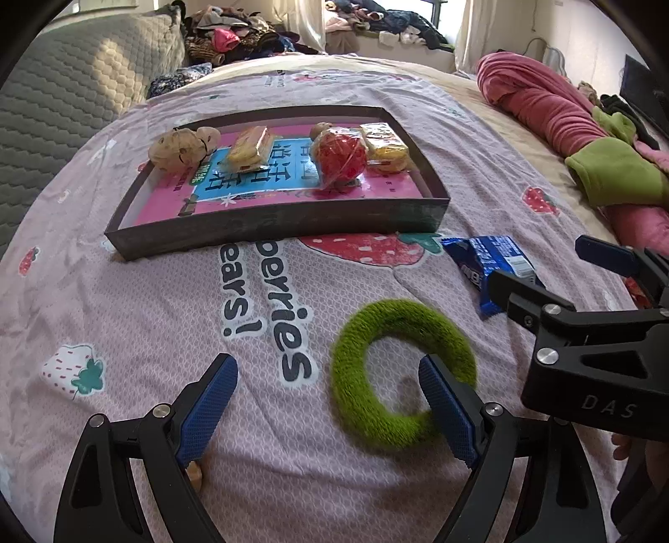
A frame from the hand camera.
Do you think the yellow snack pack at (385, 146) or the red wrapped ball at (341, 157) is closer to the camera? Answer: The red wrapped ball
From the camera, how far is the small walnut at (195, 472)? Give it in centimeters. Answer: 9.1 centimeters
Tell me: the blue snack packet at (487, 263) or point (285, 239), which is nearer the camera? Answer: The blue snack packet at (487, 263)
Tell which is farther away: point (530, 191) or the dark shallow box at (268, 228). Answer: Point (530, 191)
Which is more close to camera, point (238, 295) or point (223, 248)? Answer: Point (238, 295)
Does the beige scrunchie at (180, 148) appear deeper in the image than point (250, 227)? Answer: Yes
